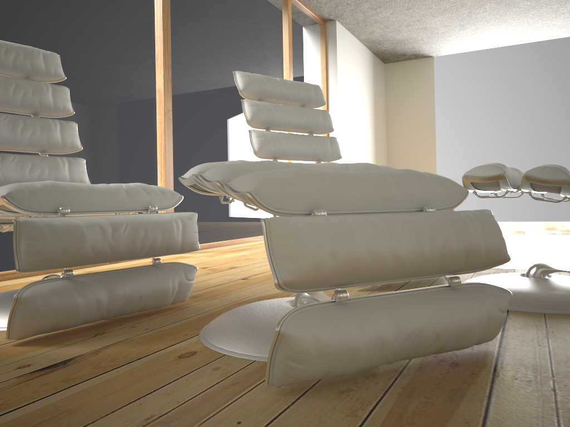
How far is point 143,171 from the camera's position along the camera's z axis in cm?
307

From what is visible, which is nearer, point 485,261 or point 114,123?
point 485,261

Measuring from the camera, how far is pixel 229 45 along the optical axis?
13.0 ft

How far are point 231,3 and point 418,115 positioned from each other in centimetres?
419

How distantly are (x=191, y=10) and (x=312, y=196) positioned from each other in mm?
3001

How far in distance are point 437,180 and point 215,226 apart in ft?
9.09

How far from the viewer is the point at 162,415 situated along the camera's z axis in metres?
0.76

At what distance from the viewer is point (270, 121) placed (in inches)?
93.0

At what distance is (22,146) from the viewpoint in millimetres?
1796

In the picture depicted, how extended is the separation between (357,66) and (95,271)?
4831 mm

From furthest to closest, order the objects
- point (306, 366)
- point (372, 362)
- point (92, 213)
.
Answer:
point (92, 213), point (372, 362), point (306, 366)

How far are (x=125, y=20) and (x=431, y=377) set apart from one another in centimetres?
277

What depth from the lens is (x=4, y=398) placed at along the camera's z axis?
840 mm

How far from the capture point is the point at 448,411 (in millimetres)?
755

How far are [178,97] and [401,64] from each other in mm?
5024

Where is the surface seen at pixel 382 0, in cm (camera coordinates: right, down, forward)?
(103, -210, 522)

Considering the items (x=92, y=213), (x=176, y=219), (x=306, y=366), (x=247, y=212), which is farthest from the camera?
(x=247, y=212)

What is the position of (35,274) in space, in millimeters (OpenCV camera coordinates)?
(-1195, 365, 2362)

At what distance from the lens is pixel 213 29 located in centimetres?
378

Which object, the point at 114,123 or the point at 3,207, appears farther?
the point at 114,123

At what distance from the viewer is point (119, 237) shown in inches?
51.3

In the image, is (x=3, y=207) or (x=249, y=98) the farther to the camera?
(x=249, y=98)

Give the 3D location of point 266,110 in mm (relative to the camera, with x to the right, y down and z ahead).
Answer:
(-88, -420, 2340)
